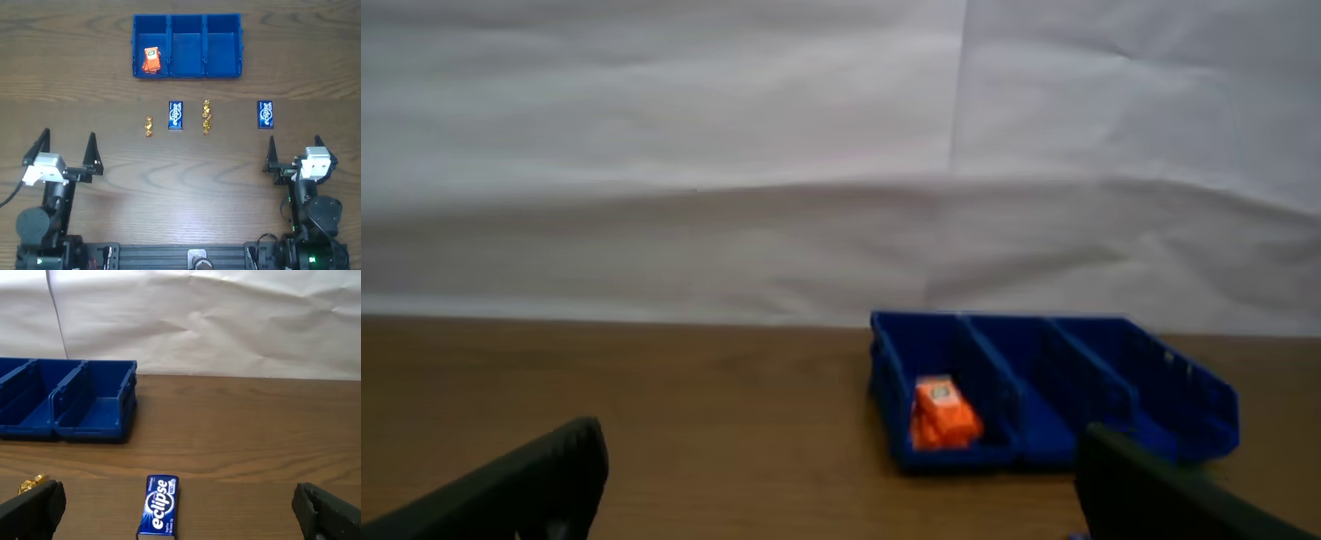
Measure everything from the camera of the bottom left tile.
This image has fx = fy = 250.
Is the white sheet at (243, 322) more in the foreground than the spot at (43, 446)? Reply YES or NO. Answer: NO
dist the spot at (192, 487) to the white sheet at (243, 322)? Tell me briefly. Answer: ~38.9 cm
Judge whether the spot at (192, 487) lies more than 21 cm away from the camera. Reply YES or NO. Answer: YES
